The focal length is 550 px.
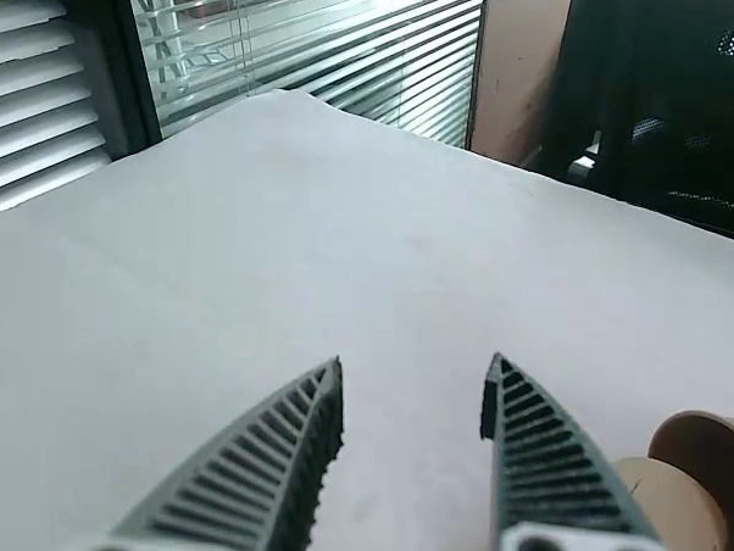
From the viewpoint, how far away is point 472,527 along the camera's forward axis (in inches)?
10.18

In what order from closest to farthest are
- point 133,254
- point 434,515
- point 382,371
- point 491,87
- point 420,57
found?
1. point 434,515
2. point 382,371
3. point 133,254
4. point 420,57
5. point 491,87

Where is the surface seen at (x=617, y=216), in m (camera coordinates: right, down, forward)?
(0.208, -0.049, 0.457)

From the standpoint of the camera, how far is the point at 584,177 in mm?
803

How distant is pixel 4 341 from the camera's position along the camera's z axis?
1.116ft

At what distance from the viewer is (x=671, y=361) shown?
338 mm

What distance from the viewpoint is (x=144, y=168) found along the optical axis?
493 mm

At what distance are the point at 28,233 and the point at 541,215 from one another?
0.404 metres

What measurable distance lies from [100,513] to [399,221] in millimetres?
282

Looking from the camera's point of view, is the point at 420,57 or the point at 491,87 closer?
the point at 420,57

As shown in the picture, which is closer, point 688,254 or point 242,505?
point 242,505

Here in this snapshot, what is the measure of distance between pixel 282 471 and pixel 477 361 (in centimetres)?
25.2

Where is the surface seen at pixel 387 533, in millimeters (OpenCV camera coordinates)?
(9, 119, 256)

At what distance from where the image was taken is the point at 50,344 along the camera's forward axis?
33.9 cm

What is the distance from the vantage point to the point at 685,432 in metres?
0.247

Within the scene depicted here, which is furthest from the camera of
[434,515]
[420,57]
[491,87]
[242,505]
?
[491,87]

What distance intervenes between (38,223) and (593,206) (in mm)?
449

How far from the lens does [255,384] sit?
318 mm

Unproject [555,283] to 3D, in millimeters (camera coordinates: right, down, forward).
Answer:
(134, 6, 390)

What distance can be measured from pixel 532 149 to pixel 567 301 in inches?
46.44

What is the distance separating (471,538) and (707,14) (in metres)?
0.613

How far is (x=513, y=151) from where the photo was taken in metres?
1.352

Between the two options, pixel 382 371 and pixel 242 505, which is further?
pixel 382 371
